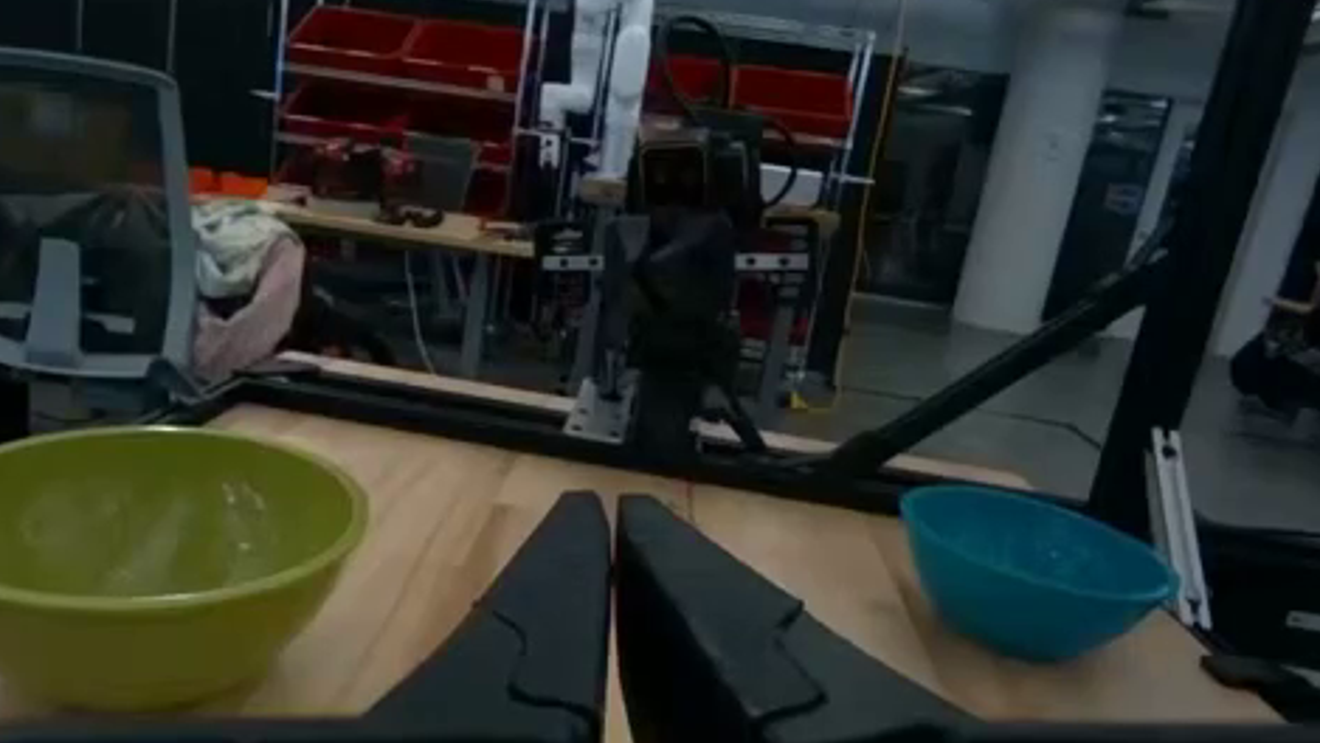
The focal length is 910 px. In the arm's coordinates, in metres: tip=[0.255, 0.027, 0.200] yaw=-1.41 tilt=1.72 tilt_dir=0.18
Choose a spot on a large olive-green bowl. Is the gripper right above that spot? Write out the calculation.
Large olive-green bowl: pixel (128, 553)
Going straight down, the gripper lands: below the picture
Offset right in the picture ≈ -0.197 m
Offset up in the picture ≈ 0.321 m
Picture right, in the arm's axes = (cos(yaw), sin(yaw)) = (cos(-1.41), sin(-1.41)) = (0.160, -0.987)
Picture up, in the arm's axes = (-sin(yaw), cos(yaw)) = (0.987, 0.160)
Move = offset right × picture right + offset up × picture up = -0.197 × (0.160, -0.987) + 0.321 × (0.987, 0.160) = (0.285, 0.246) m
Goal = tip + move = (0.255, 0.027) + (0.285, 0.246) = (0.540, 0.273) m
Distance to move = √(0.285² + 0.246²) = 0.376 m
Lined up (within 0.02 m)? 0.376 ≥ 0.02, so no
